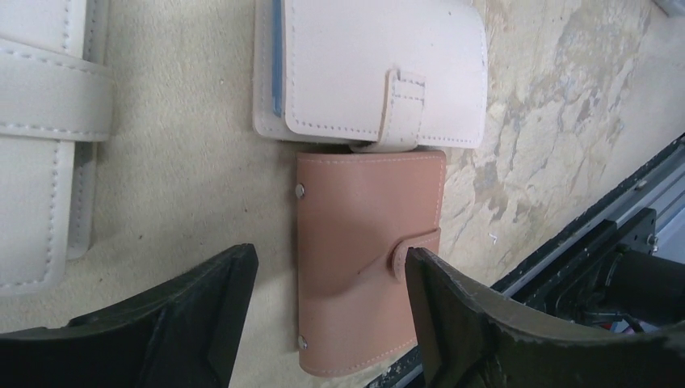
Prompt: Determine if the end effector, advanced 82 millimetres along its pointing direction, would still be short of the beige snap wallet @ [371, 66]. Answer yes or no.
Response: no

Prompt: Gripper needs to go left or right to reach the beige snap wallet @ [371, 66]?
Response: Right, I think.

